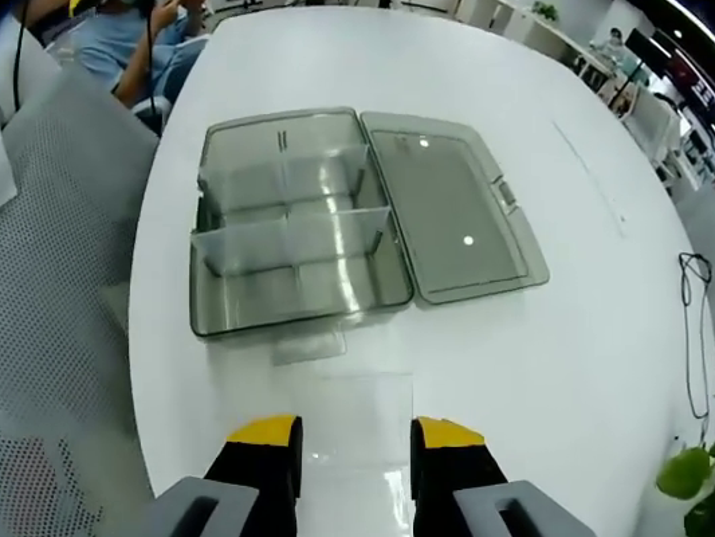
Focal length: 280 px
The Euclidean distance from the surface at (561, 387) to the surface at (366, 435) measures 16.6 cm.
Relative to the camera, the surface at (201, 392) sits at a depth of 14.8 cm.
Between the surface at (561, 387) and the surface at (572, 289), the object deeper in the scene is the surface at (572, 289).
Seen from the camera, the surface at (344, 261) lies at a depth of 19.4 cm.
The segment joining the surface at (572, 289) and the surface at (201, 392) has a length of 31.8 cm.
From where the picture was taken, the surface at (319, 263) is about 19.2 cm away.
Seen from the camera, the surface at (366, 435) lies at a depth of 15.1 cm.
